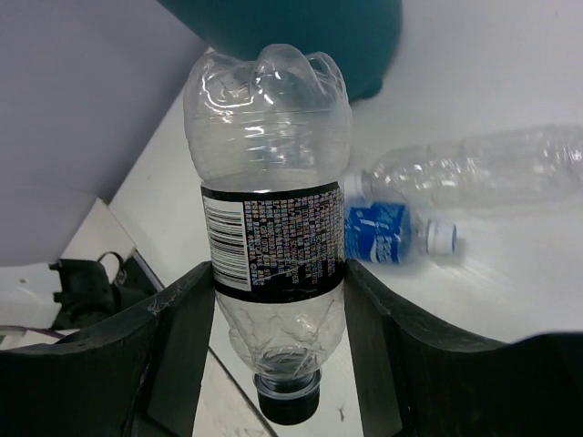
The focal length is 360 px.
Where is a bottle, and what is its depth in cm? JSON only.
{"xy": [268, 120], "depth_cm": 12.8}
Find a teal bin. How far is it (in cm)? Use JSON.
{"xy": [355, 31], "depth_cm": 35.2}
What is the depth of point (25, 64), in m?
0.533
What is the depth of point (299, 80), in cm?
13.5
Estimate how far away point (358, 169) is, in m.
0.433
